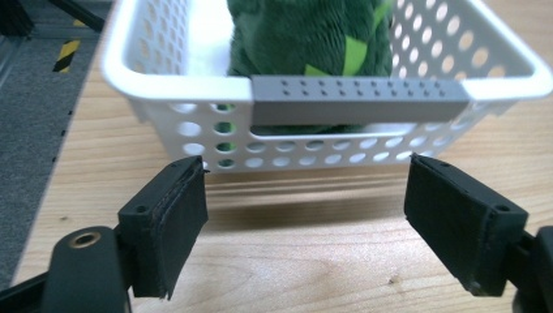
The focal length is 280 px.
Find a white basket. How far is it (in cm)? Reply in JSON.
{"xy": [459, 51], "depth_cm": 15.6}
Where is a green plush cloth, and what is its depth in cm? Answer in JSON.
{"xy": [300, 37], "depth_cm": 11.1}
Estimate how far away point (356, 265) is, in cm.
14.2
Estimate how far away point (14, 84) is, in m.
0.942
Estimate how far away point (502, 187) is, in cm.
17.9
